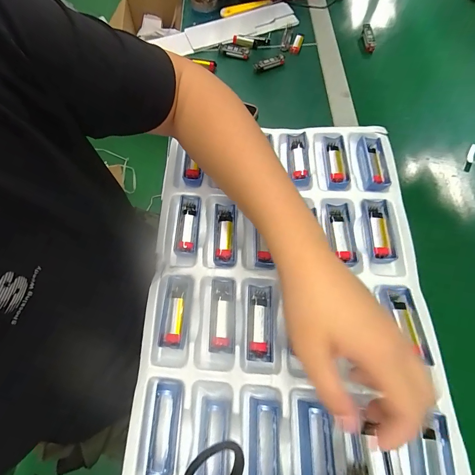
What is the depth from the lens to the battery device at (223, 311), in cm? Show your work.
Edges: (223, 279), (220, 351)
Actual size across the view ≈ 8.2 cm
Size in the image = √((223 − 220)² + (351 − 279)²) = 72 px
Focal length ≈ 300 px
Depth = focal length × actual size / size in the image = 300 × 8.2 / 72 = 34.2 cm
